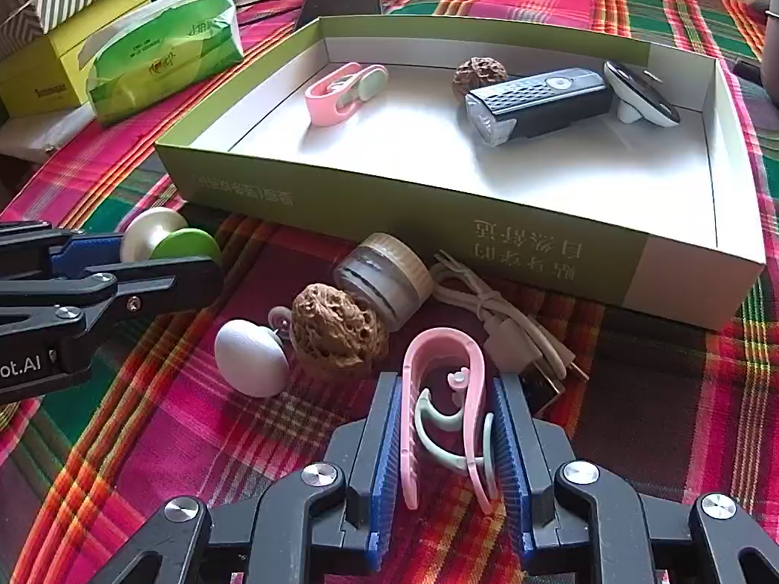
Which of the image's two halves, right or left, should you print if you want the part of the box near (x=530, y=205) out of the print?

left

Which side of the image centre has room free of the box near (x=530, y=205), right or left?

left

